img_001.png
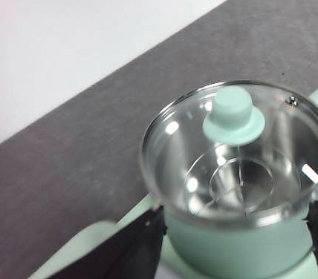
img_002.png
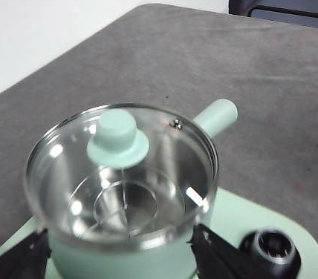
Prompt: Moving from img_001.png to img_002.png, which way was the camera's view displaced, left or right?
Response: right

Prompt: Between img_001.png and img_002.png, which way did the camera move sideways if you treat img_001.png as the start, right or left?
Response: right

